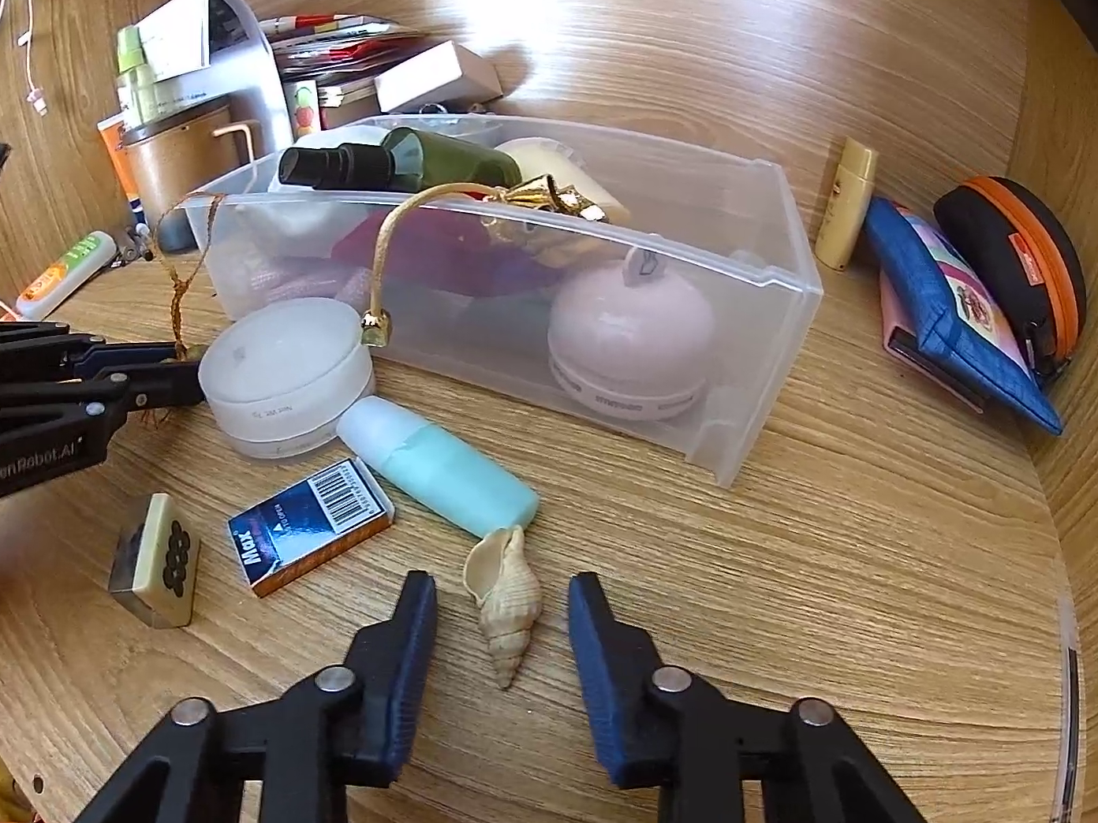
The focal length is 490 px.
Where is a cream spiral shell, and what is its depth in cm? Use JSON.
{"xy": [503, 607], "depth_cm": 11.5}
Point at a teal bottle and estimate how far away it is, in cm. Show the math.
Position in the image: (441, 471)
Edges: (416, 501), (457, 438)
Size in pixels = √((457 − 416)² + (501 − 438)²) = 75 px
Real size ≈ 2.3 cm
Distance from the camera = focal length × real size ÷ size in pixels = 490 × 2.3 ÷ 75 = 15.0 cm
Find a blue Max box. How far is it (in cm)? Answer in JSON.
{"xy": [309, 523], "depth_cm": 13.8}
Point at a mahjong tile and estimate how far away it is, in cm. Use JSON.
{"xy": [162, 567], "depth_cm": 11.3}
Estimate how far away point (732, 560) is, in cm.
13.7
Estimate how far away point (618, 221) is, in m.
0.180
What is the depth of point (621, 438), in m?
0.168
